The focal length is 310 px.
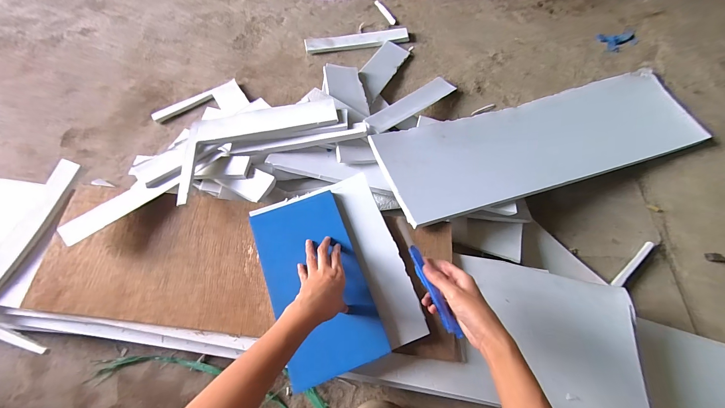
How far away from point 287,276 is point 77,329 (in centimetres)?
38.9

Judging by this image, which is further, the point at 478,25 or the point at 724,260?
the point at 478,25

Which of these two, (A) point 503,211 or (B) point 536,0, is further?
(B) point 536,0

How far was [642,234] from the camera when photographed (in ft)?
2.11

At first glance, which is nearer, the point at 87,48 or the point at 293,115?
the point at 293,115

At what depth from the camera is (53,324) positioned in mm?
534

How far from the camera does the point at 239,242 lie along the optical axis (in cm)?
54.5

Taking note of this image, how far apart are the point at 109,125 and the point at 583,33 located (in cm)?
132.4

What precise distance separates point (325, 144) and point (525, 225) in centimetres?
44.3

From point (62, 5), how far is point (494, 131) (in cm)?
132.6

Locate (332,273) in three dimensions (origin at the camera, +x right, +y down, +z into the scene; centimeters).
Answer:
(-4.2, 9.8, 43.4)

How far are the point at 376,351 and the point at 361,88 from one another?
56.8 centimetres

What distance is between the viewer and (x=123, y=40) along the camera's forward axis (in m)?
0.90

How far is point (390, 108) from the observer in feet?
2.26

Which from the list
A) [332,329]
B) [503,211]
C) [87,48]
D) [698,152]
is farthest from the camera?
[87,48]

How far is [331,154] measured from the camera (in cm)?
65.0

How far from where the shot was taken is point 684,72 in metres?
0.80

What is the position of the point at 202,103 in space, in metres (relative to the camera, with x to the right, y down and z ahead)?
(-0.405, -0.255, 0.778)

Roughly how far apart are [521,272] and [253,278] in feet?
1.53

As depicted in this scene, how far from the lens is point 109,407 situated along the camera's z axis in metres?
0.52

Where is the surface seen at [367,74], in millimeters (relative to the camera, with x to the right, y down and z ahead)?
(14, -331, 783)

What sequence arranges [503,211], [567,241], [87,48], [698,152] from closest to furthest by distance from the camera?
[503,211], [567,241], [698,152], [87,48]

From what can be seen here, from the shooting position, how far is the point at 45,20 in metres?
0.91
